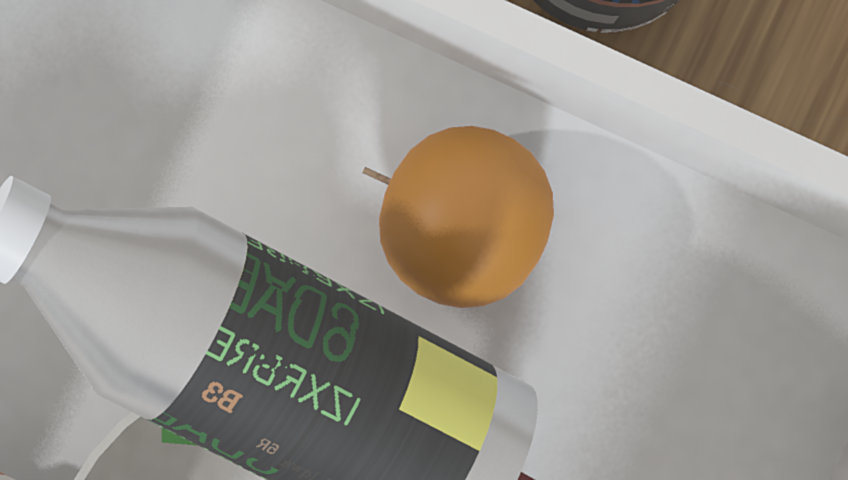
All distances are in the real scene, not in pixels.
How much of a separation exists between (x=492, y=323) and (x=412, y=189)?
3.07 inches

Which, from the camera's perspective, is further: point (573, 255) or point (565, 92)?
point (573, 255)

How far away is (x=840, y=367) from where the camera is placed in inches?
39.99

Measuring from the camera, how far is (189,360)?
2.749ft

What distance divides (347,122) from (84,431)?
146mm

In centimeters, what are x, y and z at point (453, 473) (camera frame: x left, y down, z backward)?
(-0.9, 7.1, -86.1)

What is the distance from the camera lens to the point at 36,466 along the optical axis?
1016 mm

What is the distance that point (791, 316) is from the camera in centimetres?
101.6

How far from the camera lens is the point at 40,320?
1.02m

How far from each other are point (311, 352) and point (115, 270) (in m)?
0.06

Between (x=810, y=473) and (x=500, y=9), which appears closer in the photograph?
(x=500, y=9)

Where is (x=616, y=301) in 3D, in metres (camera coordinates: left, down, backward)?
(-0.069, 0.022, -1.016)

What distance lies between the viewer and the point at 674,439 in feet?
3.33

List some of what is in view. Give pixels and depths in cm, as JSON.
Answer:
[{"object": "bottle", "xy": [258, 349], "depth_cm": 84.2}]

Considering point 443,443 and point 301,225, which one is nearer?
point 443,443

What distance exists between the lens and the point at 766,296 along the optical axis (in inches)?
40.00

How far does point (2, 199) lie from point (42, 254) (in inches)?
0.82

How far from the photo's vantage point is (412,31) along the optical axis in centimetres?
96.9
